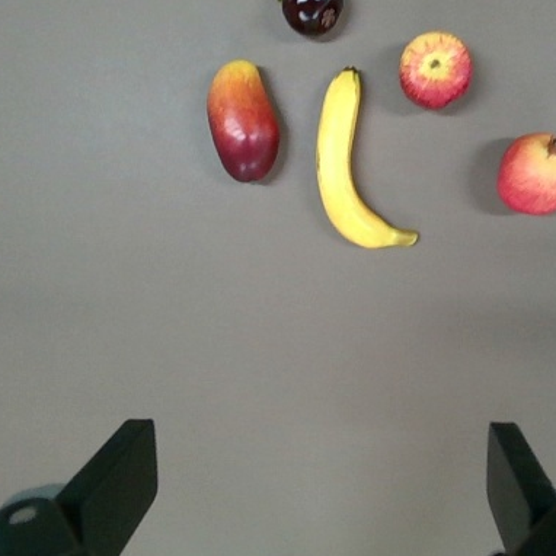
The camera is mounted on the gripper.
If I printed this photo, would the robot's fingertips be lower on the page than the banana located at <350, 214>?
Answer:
yes
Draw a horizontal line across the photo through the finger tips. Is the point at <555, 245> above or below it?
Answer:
above
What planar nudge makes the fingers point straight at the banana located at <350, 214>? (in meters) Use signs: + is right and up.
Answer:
0.003, 0.051
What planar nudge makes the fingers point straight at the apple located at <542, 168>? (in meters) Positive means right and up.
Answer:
0.179, 0.096
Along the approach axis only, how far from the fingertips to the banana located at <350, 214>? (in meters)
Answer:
0.412
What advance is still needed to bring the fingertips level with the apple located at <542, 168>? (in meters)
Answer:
0.361
